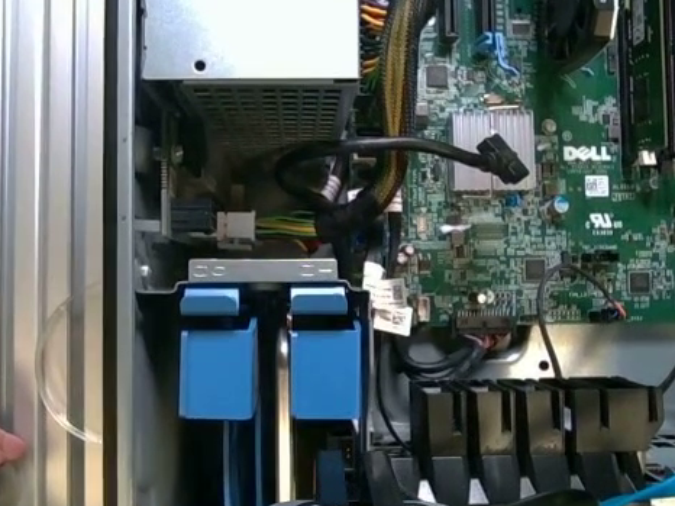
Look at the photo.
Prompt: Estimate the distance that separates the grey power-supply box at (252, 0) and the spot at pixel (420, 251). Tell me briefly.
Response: Straight line: 18 centimeters.

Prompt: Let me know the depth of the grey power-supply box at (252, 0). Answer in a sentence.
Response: The grey power-supply box at (252, 0) sits about 16 centimeters away.

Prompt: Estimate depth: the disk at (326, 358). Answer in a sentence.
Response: It's about 17 centimeters away.

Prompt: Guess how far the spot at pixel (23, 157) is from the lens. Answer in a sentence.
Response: It's about 33 centimeters away.

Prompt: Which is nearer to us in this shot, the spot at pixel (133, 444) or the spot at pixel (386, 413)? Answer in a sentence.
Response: It's the spot at pixel (133, 444).

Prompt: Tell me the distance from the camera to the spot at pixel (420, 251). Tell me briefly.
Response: Somewhere near 32 centimeters.

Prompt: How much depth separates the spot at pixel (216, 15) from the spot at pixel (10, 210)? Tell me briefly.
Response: Close to 16 centimeters.

